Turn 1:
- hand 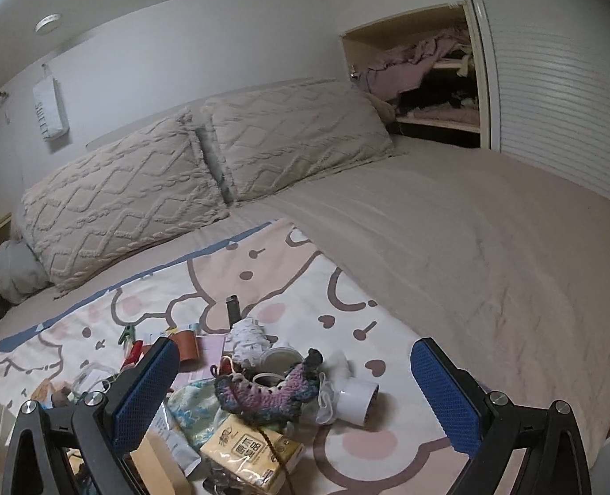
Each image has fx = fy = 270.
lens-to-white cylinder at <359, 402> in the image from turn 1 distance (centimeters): 21.0
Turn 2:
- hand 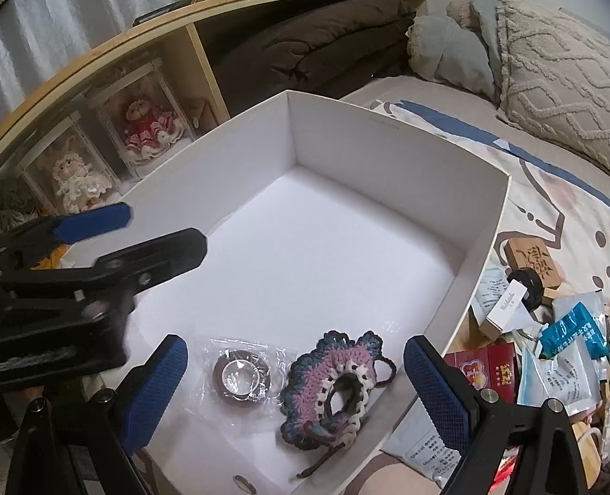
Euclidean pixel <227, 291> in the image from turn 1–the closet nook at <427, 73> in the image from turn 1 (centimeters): 113.8
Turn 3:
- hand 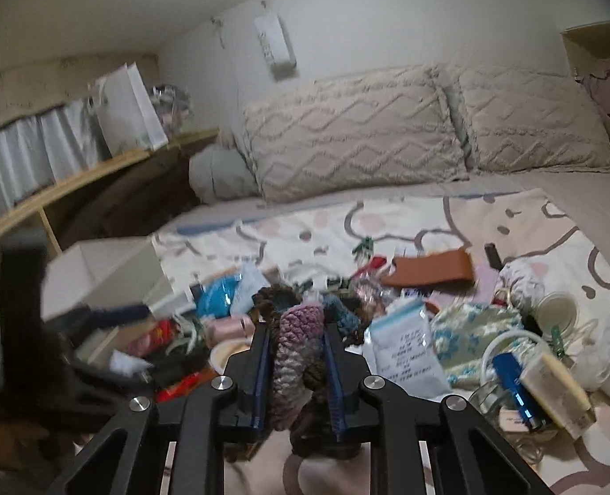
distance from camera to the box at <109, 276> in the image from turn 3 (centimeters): 29.9
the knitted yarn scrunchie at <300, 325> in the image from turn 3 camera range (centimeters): 11.3
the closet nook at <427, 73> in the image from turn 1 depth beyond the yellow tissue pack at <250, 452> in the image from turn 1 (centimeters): 73.0
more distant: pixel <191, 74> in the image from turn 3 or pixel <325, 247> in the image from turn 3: pixel <191, 74> in the image from turn 3
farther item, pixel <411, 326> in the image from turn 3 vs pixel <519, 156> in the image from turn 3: pixel <519, 156> in the image from turn 3
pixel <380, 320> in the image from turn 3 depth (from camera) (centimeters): 24.4
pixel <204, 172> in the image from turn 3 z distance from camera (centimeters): 94.5
